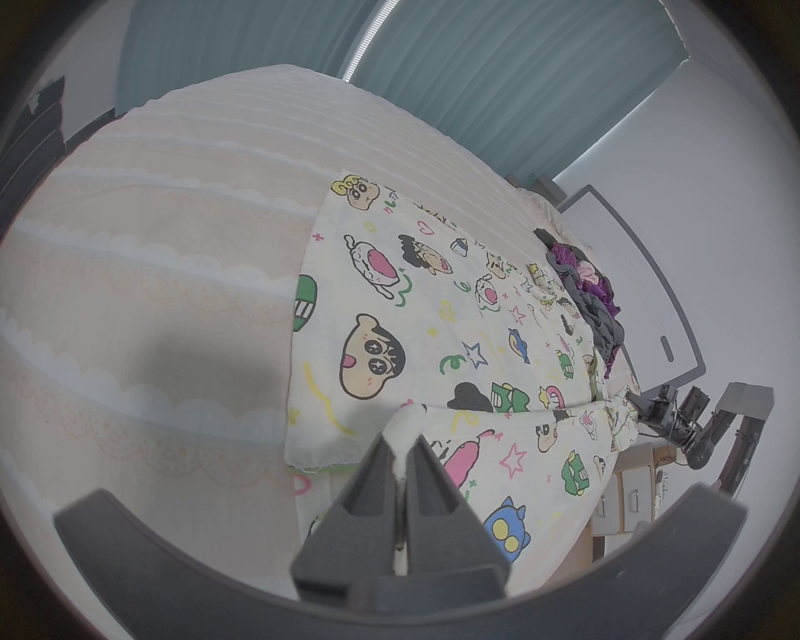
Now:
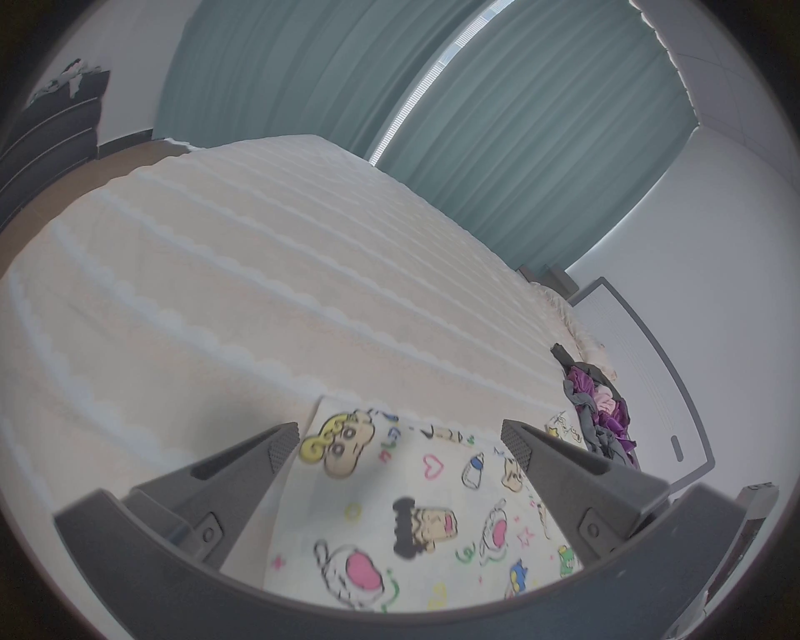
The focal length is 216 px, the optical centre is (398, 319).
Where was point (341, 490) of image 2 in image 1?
[359, 215]
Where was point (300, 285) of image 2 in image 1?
[312, 135]
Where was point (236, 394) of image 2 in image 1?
[283, 169]
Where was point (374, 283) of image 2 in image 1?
[366, 142]
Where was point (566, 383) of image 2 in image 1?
[549, 255]
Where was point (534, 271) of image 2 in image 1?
[521, 180]
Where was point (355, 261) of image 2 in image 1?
[349, 130]
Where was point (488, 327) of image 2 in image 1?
[467, 190]
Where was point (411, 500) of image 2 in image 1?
[412, 237]
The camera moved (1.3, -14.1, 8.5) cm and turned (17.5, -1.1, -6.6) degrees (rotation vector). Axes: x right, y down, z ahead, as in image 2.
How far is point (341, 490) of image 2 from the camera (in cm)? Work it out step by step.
Match in image 1: (359, 215)
Lens distortion: too large to triangulate
Estimated depth ≈ 10.9 cm
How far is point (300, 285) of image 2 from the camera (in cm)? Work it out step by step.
Match in image 1: (312, 135)
Lens distortion: too large to triangulate
Estimated depth ≈ 19.8 cm
